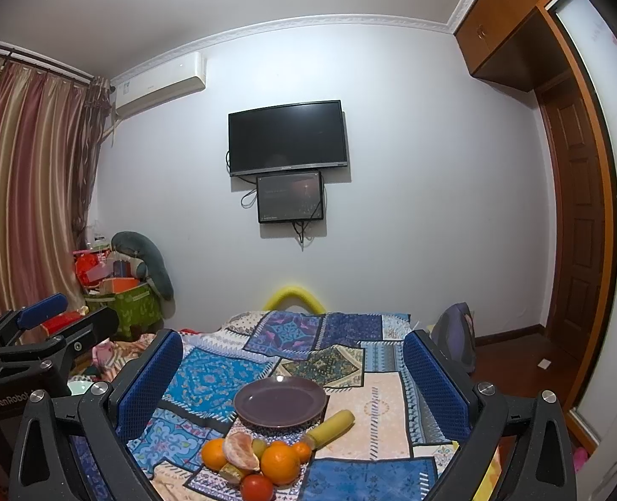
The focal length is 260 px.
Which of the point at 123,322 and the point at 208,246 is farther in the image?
the point at 208,246

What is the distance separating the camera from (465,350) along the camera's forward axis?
4.162ft

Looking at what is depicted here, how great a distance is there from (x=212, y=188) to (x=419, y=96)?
4.967 feet

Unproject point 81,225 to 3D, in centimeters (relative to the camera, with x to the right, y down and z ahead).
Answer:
(-178.7, -22.3, 149.1)

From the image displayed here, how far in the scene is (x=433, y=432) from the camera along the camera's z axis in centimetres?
35.1

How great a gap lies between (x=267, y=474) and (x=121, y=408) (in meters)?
0.336

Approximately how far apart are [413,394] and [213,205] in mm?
1542

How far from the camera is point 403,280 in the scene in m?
1.559

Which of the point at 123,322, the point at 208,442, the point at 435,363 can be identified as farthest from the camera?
the point at 123,322

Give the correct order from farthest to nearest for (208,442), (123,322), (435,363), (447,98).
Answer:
(447,98) → (123,322) → (208,442) → (435,363)

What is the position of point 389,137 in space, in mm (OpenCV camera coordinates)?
(508, -702, 1468)

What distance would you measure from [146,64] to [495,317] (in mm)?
3434

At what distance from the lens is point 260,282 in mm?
1640

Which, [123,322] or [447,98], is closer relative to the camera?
[123,322]

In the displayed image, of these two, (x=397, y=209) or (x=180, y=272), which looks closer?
(x=397, y=209)

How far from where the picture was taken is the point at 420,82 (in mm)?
1395

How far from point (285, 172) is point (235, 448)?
4.678ft

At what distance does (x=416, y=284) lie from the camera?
1.553 metres

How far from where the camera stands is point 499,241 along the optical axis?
4.800 ft

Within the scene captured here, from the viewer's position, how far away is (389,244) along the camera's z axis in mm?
1542

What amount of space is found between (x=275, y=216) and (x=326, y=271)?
45.4 centimetres

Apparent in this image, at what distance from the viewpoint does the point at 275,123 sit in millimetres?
1457

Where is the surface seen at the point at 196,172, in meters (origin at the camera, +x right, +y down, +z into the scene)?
(-0.748, -0.534, 1.599)
